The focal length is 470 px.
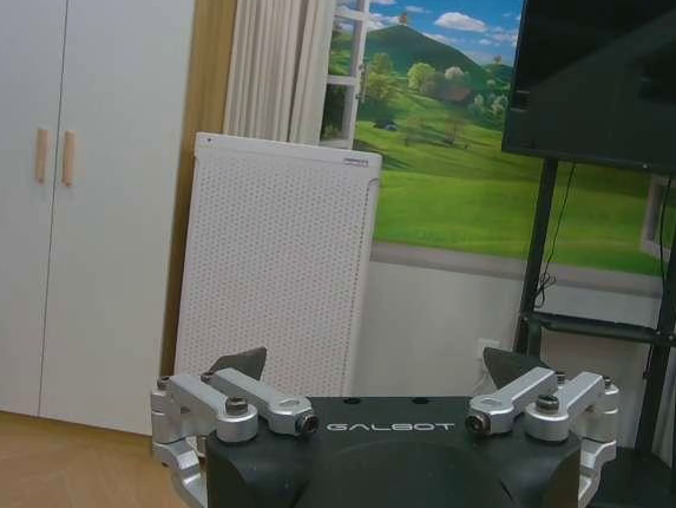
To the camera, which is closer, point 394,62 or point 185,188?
point 185,188

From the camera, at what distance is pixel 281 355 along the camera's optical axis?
1425mm

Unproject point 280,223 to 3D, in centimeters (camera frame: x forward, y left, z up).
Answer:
(139.0, 17.0, 8.8)

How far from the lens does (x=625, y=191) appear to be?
175.6 centimetres

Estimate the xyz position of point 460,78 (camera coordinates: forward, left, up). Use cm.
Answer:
(179.2, -48.1, 68.5)

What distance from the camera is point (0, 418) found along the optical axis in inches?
63.83

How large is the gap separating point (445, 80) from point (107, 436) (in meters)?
1.776

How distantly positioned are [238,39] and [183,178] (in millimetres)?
625

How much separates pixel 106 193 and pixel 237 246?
0.459 m

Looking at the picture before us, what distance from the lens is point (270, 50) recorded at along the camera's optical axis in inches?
67.57

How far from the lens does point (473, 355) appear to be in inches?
74.21

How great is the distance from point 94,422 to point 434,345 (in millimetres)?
1261

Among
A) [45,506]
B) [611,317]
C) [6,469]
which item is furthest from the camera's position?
[611,317]

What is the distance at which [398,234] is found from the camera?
1877 millimetres

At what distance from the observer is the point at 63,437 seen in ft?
5.207

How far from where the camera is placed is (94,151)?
1465 millimetres

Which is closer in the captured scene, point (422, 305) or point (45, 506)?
point (45, 506)

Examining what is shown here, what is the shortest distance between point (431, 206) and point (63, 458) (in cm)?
154.0

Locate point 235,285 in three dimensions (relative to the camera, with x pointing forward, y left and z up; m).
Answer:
(1.423, 0.310, -0.096)

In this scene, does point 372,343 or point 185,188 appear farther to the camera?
point 372,343

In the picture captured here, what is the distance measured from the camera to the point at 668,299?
1667 millimetres

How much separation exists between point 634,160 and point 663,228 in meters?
0.425

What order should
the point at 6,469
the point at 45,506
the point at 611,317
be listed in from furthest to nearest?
1. the point at 611,317
2. the point at 6,469
3. the point at 45,506
